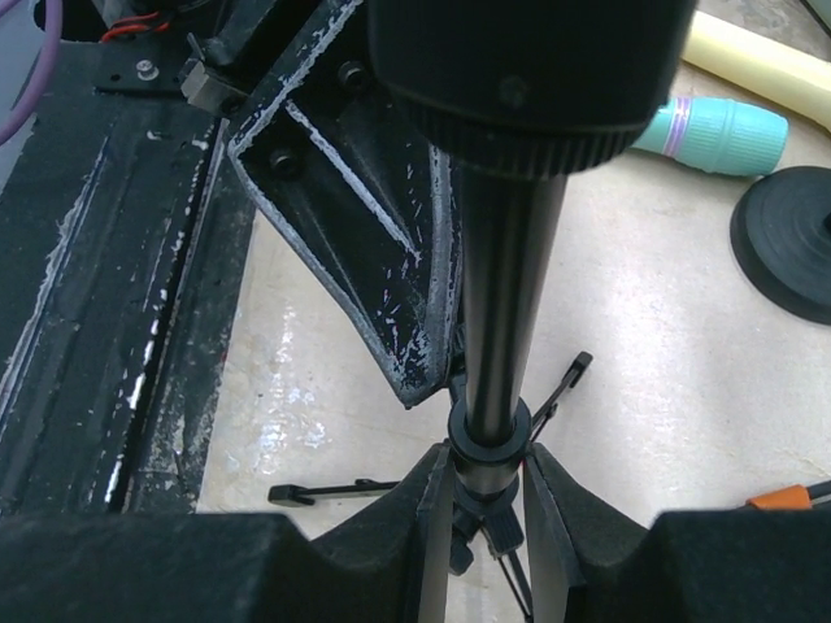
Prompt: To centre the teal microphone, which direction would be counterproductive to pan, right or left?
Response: left

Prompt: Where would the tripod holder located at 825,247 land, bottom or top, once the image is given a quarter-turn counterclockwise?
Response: top

